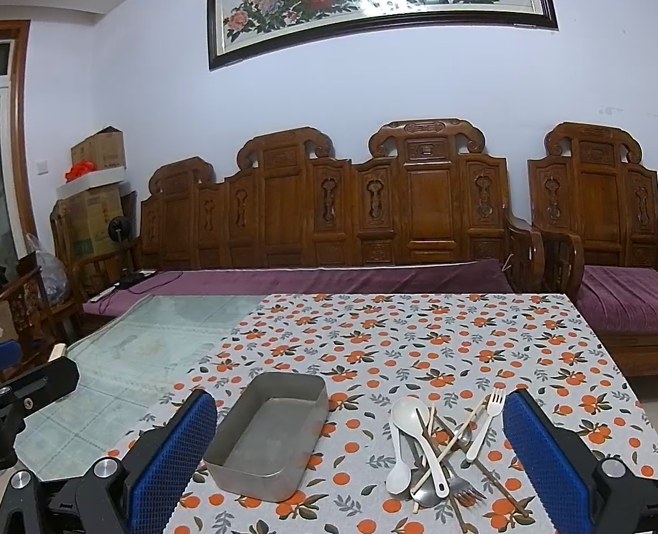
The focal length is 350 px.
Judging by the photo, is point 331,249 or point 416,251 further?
point 331,249

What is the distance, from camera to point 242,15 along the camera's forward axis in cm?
154.6

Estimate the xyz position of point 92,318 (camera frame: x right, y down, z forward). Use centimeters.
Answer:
(-123.3, 23.5, 151.3)

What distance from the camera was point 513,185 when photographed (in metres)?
1.404

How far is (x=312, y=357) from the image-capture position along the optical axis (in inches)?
26.61

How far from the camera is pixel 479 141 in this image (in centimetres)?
137.6

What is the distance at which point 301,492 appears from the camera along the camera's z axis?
1.197 ft

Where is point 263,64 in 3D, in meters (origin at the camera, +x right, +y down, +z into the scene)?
(-0.366, -1.071, 1.620)

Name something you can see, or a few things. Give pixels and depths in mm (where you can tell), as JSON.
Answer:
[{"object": "white fork", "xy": [484, 424], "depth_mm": 429}, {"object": "empty grey metal tray", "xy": [235, 468]}, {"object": "orange-print tablecloth", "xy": [421, 327], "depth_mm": 738}]

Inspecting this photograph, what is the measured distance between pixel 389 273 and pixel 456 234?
34.8 cm

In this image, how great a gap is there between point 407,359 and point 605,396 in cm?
37.0

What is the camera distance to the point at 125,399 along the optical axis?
1.944ft

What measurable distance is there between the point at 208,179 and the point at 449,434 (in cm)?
182.9

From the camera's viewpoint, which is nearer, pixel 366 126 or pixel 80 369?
pixel 80 369

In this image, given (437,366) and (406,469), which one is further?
(437,366)

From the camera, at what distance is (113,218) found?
185.9 cm

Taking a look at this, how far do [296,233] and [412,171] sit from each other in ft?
2.037

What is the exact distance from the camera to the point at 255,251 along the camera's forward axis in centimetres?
177.9
